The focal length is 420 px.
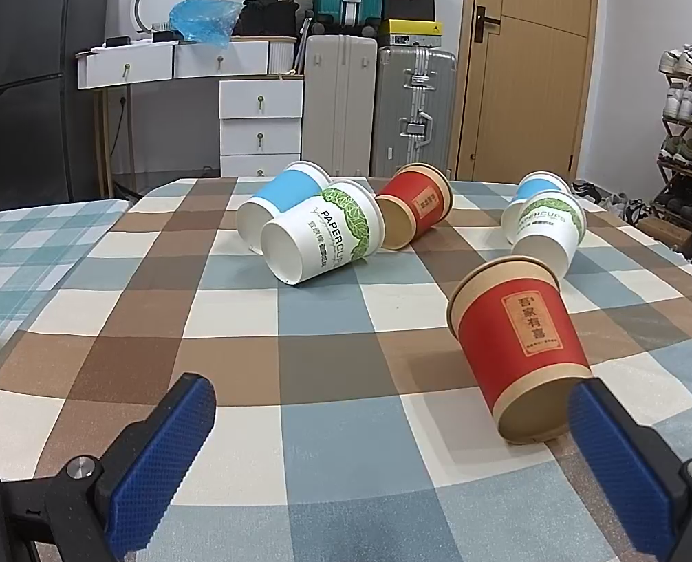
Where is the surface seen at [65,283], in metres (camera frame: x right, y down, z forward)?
(-0.260, 0.005, 0.328)

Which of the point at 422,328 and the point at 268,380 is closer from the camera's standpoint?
the point at 268,380

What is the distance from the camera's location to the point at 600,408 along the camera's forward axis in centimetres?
9.0

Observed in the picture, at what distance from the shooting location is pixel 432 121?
5.778 feet

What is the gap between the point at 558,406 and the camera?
180 millimetres

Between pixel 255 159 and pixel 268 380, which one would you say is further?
pixel 255 159

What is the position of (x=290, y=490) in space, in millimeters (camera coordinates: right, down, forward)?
(-27, 95, 175)

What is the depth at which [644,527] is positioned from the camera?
62mm

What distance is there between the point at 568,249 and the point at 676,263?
9.17 inches

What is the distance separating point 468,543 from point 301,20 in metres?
1.946

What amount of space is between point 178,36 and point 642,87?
8.698ft

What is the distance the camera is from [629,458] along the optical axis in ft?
0.241

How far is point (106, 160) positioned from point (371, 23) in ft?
4.686

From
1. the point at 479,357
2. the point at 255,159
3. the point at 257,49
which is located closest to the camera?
the point at 479,357

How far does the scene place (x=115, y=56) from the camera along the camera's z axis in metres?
1.392

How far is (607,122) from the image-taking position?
93.86 inches

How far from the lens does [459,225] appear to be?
0.484 meters

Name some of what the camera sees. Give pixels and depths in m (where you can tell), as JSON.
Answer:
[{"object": "red cup", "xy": [521, 349], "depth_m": 0.186}, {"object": "checked tablecloth", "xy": [331, 476], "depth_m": 0.183}, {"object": "white-green cup", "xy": [546, 230], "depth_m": 0.328}, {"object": "blue cup", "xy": [281, 202]}]
